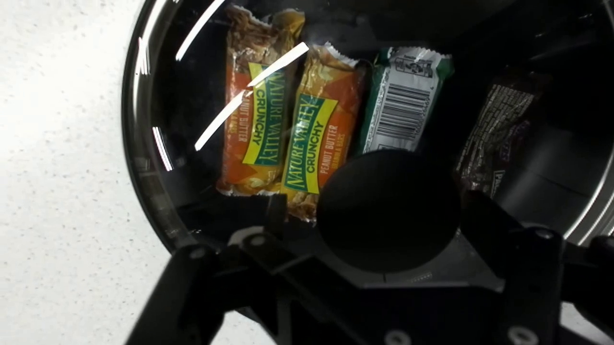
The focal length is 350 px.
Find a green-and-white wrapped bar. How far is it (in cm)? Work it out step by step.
Position in the image: (404, 103)
Edges: (369, 95), (432, 109)
Apparent span = √((432 - 369)² + (109 - 95)²) = 65 px
Real span ≈ 3.7 cm
Distance = focal length · real span / apparent span = 350 · 3.7 / 65 = 19.9 cm
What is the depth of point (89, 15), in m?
0.228
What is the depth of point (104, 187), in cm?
28.3
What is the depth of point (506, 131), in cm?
20.3
